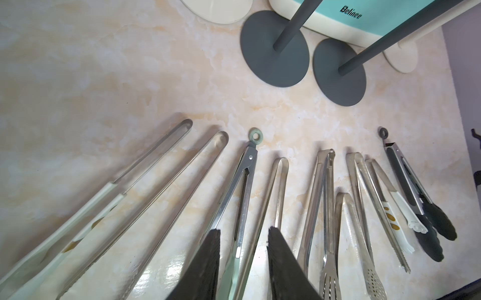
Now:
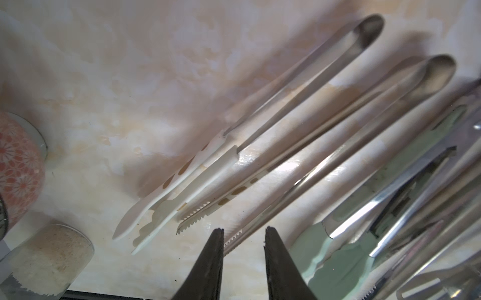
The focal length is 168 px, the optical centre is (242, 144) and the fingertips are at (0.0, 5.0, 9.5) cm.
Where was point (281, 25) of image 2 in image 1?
[151, 124]
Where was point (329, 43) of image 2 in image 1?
[173, 130]
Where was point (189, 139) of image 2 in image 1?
[85, 195]
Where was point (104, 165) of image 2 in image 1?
out of view
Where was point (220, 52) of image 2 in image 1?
[115, 138]
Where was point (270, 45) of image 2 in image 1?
[146, 133]
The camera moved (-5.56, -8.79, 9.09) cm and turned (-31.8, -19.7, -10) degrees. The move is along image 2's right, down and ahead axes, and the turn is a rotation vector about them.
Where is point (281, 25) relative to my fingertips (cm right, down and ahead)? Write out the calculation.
Match in image 1: (151, 124)
Lens distortion: small
Without the rotation = (151, 124) rotated by (31.8, 19.7, 10) degrees = (217, 6)
Shift in x = 217 - 281 = -64 px
Pixels from centre = 217 - 242 = -25 px
Depth = (focal length × move right - pixels from centre × move ahead) / shift = (168 × (-5.56) - (-25) × 9.09) / (-64) = (-934.08 - (-227.25)) / (-64) = -706.83 / (-64) = 11.0 cm
Right of the camera ≈ 2.6 cm
Down from the camera ≈ -7.3 cm
From the fingertips = (right, down, depth) - fingertips = (2.6, -7.3, 11.0) - (0.0, 5.0, 9.5) = (2.6, -12.3, 1.5) cm
Would closing now pinch that exact spot? no
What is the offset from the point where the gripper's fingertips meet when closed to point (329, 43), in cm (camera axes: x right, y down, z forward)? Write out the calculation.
Match in image 1: (173, 130)
Lens distortion: small
Without the rotation = (173, 130) rotated by (31.8, 19.7, 10) degrees = (240, 16)
Shift in x = 240 - 329 = -89 px
Pixels from centre = 240 - 242 = -2 px
Depth = (focal length × move right - pixels from centre × move ahead) / shift = (168 × (-5.56) - (-2) × 9.09) / (-89) = (-934.08 - (-18.18)) / (-89) = -915.9 / (-89) = 10.3 cm
Right of the camera ≈ 5.4 cm
Down from the camera ≈ -5.8 cm
From the fingertips = (right, down, depth) - fingertips = (5.4, -5.8, 10.3) - (0.0, 5.0, 9.5) = (5.4, -10.8, 0.8) cm
Would closing now pinch that exact spot? no
